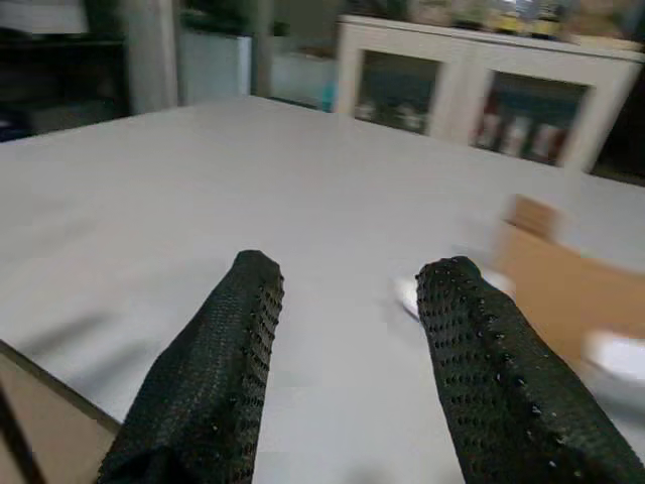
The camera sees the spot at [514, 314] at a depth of 7 cm.
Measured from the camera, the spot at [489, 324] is 7 cm away.
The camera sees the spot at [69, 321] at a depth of 26 cm.
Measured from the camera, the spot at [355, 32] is 112 cm away.
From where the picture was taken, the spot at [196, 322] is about 7 cm away.
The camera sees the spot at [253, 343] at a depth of 7 cm.
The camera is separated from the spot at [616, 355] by 21 cm.
